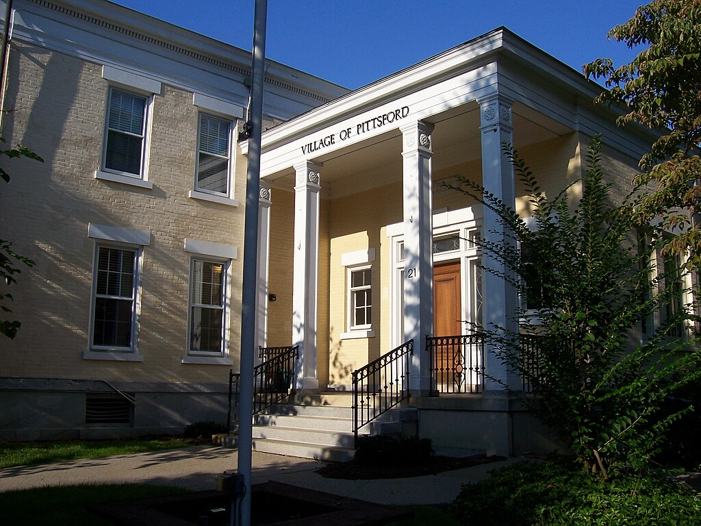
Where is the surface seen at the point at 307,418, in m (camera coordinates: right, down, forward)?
(-0.73, 2.60, 11.46)

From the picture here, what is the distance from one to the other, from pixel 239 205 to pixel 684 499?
11511mm

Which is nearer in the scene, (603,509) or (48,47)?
(603,509)

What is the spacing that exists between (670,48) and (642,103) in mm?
892

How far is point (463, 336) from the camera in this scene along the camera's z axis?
390 inches

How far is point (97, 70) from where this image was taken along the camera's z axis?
1377 cm

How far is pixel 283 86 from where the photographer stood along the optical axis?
54.0ft

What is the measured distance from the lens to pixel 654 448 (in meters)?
6.68

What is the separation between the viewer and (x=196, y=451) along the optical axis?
1119 cm

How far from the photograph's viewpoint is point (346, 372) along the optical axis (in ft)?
51.3

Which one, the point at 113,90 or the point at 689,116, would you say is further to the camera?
the point at 113,90

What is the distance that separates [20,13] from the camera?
1295 centimetres

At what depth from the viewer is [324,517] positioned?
4473 millimetres

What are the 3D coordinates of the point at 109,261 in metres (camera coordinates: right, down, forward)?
(-4.77, -0.03, 13.57)

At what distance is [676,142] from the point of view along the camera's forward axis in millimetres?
11500

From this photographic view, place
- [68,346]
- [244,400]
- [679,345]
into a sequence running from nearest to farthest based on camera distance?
1. [244,400]
2. [679,345]
3. [68,346]

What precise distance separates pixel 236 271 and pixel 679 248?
8.99 m

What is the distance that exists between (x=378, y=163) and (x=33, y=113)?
6936 millimetres

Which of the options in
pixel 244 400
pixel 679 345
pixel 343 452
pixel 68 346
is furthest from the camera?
pixel 68 346

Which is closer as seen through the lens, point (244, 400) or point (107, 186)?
point (244, 400)

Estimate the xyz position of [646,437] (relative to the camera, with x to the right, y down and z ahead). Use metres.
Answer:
(2.61, 1.54, 6.06)

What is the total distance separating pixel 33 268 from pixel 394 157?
24.3ft

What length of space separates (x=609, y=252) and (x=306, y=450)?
5.63 meters
